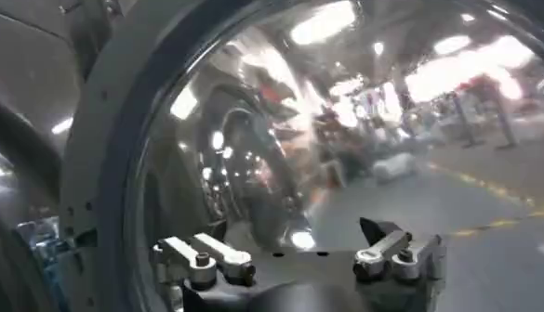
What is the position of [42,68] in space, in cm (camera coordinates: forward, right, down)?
(34.9, -25.9, -9.9)

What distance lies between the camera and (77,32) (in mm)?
418

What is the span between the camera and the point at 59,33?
15.30 inches

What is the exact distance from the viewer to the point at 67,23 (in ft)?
1.33

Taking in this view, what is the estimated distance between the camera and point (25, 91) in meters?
0.32

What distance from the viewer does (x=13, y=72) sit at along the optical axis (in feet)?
1.03

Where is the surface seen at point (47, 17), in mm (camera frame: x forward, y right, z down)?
(381, -277, -172)

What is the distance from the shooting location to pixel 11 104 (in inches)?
11.78

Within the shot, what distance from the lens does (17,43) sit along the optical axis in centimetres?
33.1

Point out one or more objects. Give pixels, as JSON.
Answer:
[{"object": "curved glass", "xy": [357, 137]}]

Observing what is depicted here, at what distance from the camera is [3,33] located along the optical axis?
321 millimetres
